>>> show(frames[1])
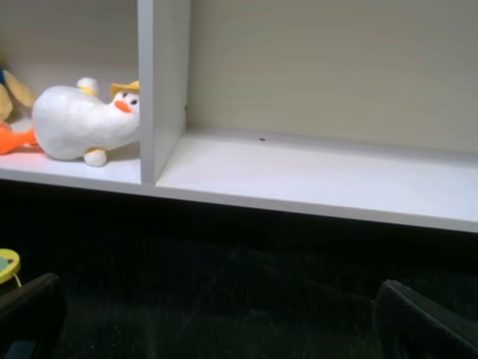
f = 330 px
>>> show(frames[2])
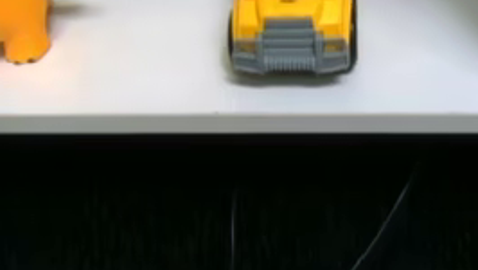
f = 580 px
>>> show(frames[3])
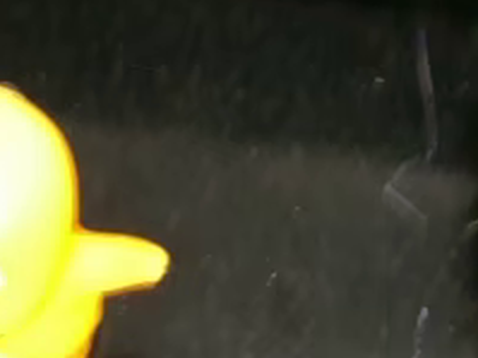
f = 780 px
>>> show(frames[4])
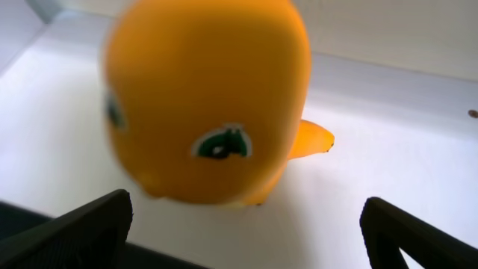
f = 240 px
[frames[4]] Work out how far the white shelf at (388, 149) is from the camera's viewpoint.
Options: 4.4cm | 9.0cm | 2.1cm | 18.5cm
18.5cm

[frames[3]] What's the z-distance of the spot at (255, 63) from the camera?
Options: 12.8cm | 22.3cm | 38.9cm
38.9cm

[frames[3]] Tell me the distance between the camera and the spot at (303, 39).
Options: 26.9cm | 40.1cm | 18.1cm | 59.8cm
40.1cm

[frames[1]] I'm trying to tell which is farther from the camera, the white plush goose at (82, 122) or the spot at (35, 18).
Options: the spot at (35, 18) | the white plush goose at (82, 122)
the spot at (35, 18)

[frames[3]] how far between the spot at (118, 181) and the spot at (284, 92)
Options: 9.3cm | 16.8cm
9.3cm

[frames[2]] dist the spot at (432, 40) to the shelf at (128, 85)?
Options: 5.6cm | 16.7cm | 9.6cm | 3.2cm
16.7cm

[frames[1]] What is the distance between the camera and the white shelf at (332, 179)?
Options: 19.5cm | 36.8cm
36.8cm

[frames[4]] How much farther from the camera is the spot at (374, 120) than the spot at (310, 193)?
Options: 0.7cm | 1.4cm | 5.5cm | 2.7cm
2.7cm

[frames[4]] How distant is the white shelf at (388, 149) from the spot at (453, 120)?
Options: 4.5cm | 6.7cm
6.7cm

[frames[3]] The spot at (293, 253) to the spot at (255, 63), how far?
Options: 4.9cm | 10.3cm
10.3cm

